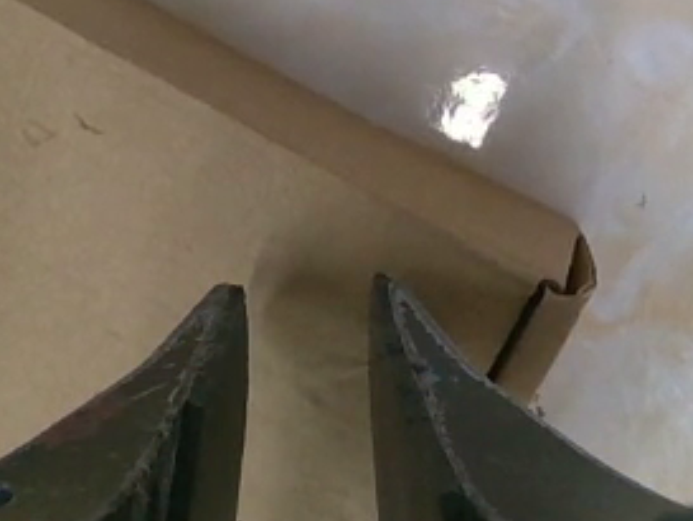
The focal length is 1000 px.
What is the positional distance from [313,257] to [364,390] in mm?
22

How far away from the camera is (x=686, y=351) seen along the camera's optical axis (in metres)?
0.19

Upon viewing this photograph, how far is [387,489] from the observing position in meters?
0.13

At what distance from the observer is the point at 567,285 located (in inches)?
6.18

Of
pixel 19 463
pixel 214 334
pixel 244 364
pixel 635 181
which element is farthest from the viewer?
pixel 635 181

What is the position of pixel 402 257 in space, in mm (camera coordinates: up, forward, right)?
(1, 153, 9)

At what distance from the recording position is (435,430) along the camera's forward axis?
0.304 feet

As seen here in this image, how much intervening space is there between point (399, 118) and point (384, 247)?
0.173 feet

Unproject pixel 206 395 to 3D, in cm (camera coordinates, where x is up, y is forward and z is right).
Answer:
(-1.3, 10.2, -1.4)

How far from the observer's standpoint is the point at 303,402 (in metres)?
0.16

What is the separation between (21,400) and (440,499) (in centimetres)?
11.6

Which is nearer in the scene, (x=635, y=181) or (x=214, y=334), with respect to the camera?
(x=214, y=334)

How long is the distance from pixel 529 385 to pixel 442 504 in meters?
0.08

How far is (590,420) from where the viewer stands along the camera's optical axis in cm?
19.9

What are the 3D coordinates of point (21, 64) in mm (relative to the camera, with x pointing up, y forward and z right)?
(32, 161, -54)

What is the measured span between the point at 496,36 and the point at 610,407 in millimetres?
76

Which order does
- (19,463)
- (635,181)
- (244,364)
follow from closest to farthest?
(19,463)
(244,364)
(635,181)

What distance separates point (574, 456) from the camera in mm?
88

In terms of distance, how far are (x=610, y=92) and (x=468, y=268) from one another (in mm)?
58

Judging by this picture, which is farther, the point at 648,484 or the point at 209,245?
the point at 648,484

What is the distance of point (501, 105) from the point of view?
193 millimetres

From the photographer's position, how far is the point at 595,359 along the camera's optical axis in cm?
19.7
